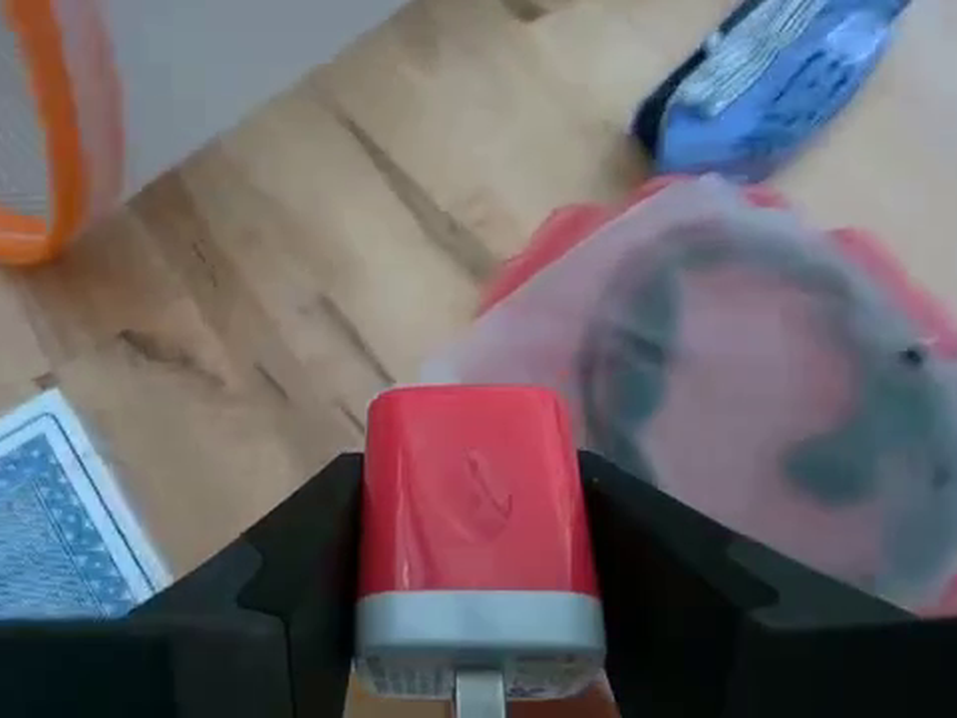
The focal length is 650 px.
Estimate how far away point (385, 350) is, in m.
0.169
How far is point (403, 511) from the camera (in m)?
0.084
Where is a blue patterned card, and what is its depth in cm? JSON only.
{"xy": [0, 537], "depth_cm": 13.0}
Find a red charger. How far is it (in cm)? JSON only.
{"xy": [479, 597], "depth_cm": 7.8}
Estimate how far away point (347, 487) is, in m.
0.089
